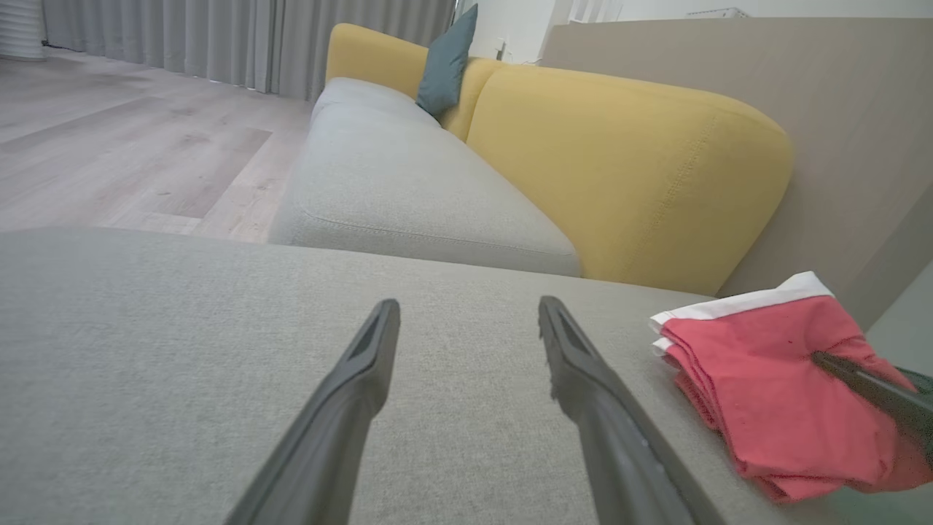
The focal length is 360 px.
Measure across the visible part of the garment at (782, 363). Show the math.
Actual size ≈ 15.5 cm
Opposite edges: (762, 291), (819, 494)
Apparent size = √((819 - 762)² + (494 - 291)²) = 211 px
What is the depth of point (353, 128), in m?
0.956
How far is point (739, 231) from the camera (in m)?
0.681
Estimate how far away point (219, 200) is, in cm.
116.1
